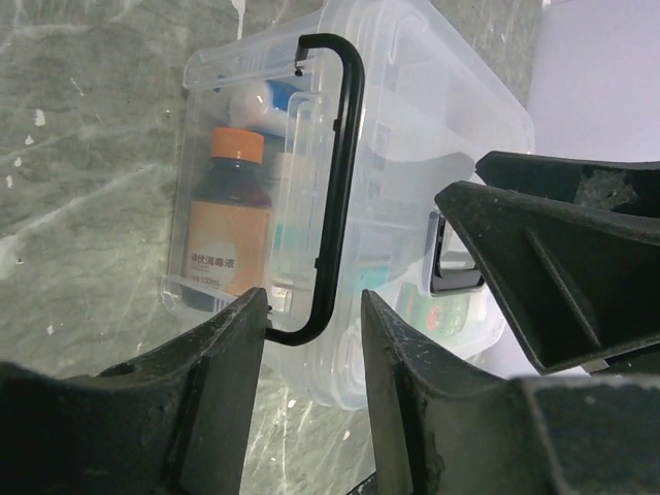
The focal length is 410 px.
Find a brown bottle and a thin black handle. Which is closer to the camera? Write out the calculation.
Brown bottle: at (230, 205), depth ≈ 21.3 cm
Thin black handle: at (347, 124), depth ≈ 13.6 cm
Comparison: 13.6 < 21.3
Answer: thin black handle
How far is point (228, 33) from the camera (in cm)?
23.9
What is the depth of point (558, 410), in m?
0.034
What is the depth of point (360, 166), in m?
0.144
